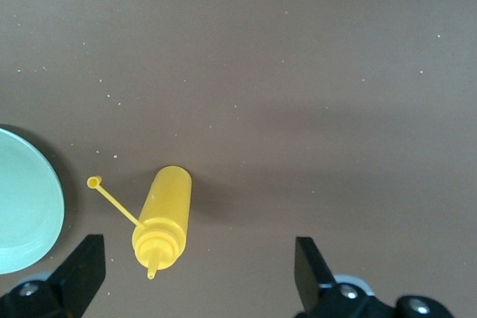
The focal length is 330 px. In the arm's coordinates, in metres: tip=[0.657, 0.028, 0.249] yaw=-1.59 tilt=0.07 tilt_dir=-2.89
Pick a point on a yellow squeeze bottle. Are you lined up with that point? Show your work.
Yellow squeeze bottle: at (159, 235)
Going straight down, the gripper lands at: (210, 137)
Error right in the image ≈ -0.042 m
Error up in the image ≈ -0.054 m
Image right, in the arm's axes = (cos(yaw), sin(yaw)) = (cos(-1.59), sin(-1.59)) = (-0.019, -1.000)
Image up, in the arm's axes = (-sin(yaw), cos(yaw)) = (1.000, -0.019)
Move = error right × image right + error up × image up = -0.042 × (-0.019, -1.000) + (-0.054) × (1.000, -0.019) = (-0.053, 0.043) m
Goal = tip + move = (0.657, 0.028) + (-0.053, 0.043) = (0.604, 0.071) m
Length of the move = √((-0.053)² + 0.043²) = 0.068 m
Lined up (within 0.02 m)? 0.068 ≥ 0.02, so no
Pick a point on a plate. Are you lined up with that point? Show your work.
Plate: at (8, 196)
Going straight down, the gripper lands at: (210, 137)
Error right in the image ≈ -0.261 m
Error up in the image ≈ -0.071 m
Image right, in the arm's axes = (cos(yaw), sin(yaw)) = (cos(-1.59), sin(-1.59)) = (-0.019, -1.000)
Image up, in the arm's axes = (-sin(yaw), cos(yaw)) = (1.000, -0.019)
Move = error right × image right + error up × image up = -0.261 × (-0.019, -1.000) + (-0.071) × (1.000, -0.019) = (-0.066, 0.262) m
Goal = tip + move = (0.657, 0.028) + (-0.066, 0.262) = (0.591, 0.290) m
Length of the move = √((-0.066)² + 0.262²) = 0.270 m
Lined up (within 0.02 m)? 0.270 ≥ 0.02, so no
